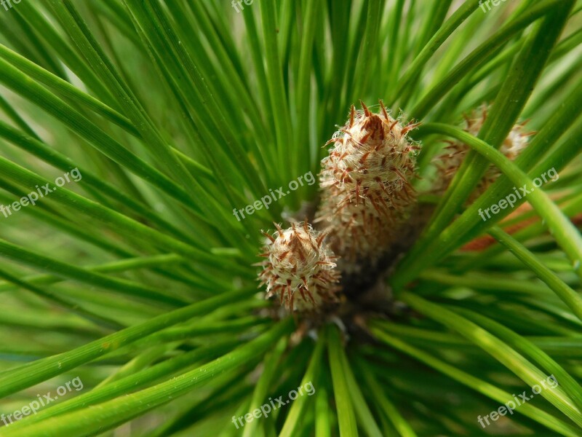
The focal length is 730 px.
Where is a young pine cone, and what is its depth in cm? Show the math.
Pixel: (367, 187)
Edges: (351, 273), (380, 103)
Apparent size = √((380 - 351)² + (273 - 103)²) = 172 px
Real size ≈ 2.4 cm
Depth = focal length × real size / apparent size = 730 × 2.4 / 172 = 10.2 cm
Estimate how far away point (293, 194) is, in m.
0.124
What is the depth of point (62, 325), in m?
0.138
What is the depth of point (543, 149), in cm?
8.9
